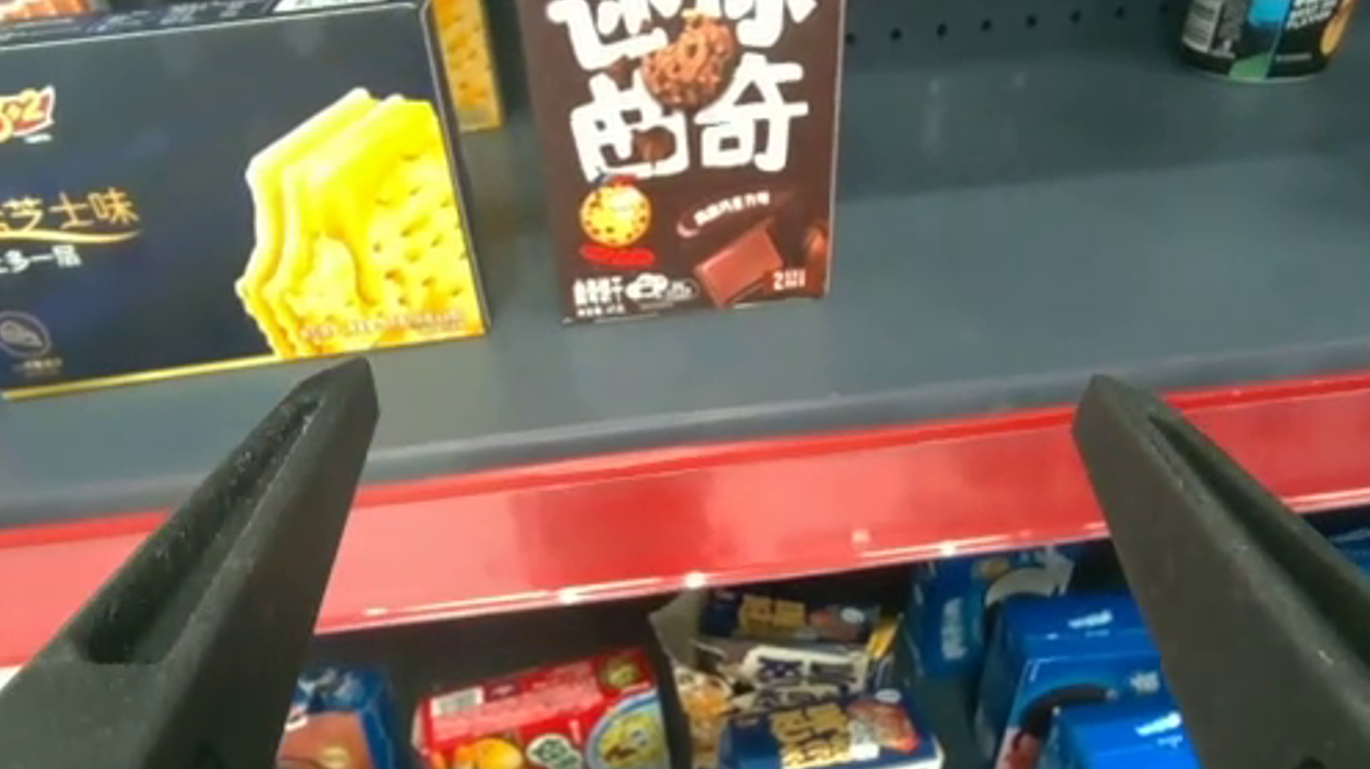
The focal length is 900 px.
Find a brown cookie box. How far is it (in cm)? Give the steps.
Position in the image: (682, 111)
Opposite edges: (538, 135), (836, 135)
Apparent size = 836 − 538 = 298 px
Actual size ≈ 8.8 cm
Depth = focal length × actual size / apparent size = 900 × 8.8 / 298 = 26.6 cm
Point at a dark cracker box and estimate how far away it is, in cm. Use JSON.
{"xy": [186, 194], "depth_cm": 25.8}
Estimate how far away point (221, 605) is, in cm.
8.2
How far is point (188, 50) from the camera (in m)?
0.236
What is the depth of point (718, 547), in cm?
26.4
